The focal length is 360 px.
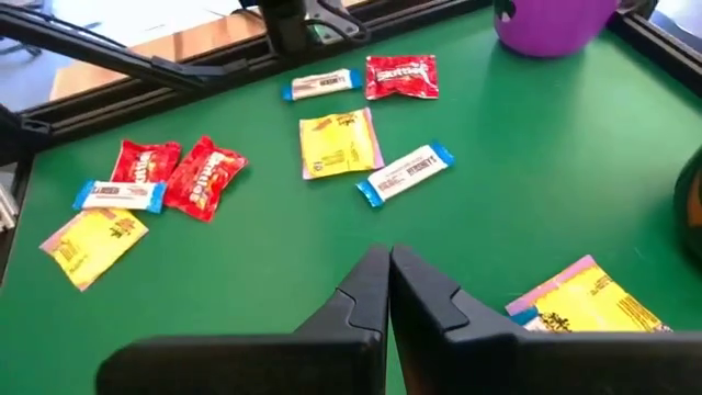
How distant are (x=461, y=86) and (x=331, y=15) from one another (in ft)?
0.616

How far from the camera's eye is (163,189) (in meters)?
0.367

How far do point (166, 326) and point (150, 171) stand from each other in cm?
17.1

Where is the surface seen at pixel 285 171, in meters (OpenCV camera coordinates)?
(-0.076, -0.028, 0.374)

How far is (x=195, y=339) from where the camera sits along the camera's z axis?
37mm

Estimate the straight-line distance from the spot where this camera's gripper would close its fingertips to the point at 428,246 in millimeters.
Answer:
208

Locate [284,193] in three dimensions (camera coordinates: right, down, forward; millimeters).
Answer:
(-74, -5, 359)

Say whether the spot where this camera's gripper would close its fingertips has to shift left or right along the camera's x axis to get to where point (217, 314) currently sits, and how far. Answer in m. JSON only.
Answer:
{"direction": "left", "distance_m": 0.130}

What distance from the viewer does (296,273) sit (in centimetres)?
31.2

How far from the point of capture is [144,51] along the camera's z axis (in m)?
0.536

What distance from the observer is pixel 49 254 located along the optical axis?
1.169 ft

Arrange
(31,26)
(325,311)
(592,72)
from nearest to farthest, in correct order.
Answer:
(325,311), (31,26), (592,72)

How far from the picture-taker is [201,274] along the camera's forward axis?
1.063ft

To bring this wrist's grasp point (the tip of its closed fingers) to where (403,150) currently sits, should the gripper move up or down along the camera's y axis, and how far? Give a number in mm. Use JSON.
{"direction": "up", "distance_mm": 67}

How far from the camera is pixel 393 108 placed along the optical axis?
40.3cm

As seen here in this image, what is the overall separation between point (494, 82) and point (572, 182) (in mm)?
148

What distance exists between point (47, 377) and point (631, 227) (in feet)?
1.641

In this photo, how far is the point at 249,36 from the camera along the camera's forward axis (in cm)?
51.6

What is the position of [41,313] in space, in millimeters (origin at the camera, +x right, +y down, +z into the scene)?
(-292, 106, 324)

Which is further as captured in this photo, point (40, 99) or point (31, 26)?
point (40, 99)

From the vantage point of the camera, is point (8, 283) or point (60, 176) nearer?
point (8, 283)

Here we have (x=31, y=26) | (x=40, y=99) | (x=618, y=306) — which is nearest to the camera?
(x=618, y=306)

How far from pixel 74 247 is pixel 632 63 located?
0.621 meters

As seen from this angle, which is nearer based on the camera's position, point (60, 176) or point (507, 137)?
point (507, 137)

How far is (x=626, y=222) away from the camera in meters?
0.296

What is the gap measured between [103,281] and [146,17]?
0.479 metres

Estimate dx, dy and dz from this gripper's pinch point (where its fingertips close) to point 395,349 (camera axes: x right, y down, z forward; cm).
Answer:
(1.8, 9.6, 16.0)
